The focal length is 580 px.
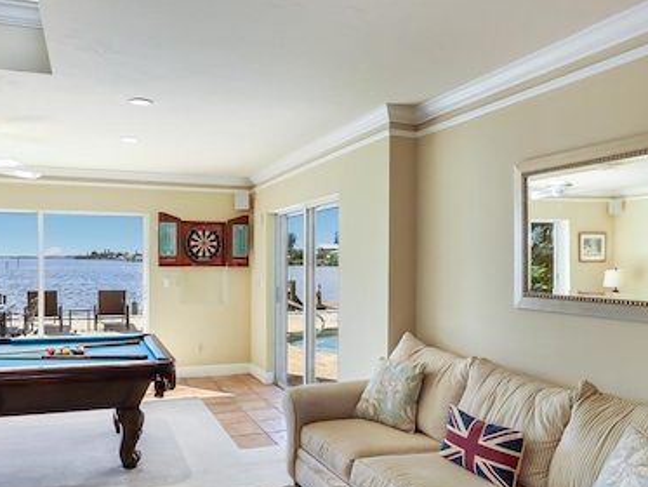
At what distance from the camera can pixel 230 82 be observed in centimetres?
332

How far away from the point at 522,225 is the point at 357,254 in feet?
4.84

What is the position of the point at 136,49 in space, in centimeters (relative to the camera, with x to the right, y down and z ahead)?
(-93, -96, 274)

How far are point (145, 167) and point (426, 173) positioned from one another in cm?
353

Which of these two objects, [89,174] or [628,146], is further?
[89,174]

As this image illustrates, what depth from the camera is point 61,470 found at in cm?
375

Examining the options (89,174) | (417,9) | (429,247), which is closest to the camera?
(417,9)

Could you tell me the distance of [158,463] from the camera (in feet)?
12.9

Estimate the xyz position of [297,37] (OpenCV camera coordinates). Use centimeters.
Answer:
(-13, -97, 268)

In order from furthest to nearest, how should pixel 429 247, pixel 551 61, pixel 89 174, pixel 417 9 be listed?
pixel 89 174 → pixel 429 247 → pixel 551 61 → pixel 417 9

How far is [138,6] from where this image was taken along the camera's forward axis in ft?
7.46

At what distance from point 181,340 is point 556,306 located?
483 centimetres

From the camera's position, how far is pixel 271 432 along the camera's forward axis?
475cm

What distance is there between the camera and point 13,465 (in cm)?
381

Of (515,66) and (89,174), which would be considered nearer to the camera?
(515,66)

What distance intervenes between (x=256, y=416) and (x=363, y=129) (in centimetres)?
271

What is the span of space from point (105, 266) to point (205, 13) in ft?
16.2

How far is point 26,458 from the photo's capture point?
12.9 feet

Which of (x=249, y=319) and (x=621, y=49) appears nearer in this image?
(x=621, y=49)

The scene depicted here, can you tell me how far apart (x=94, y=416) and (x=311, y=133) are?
3.13 meters

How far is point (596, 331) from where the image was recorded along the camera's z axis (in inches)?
113

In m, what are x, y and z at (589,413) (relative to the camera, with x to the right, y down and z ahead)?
(1.09, 0.70, 2.56)

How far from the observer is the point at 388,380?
349 cm
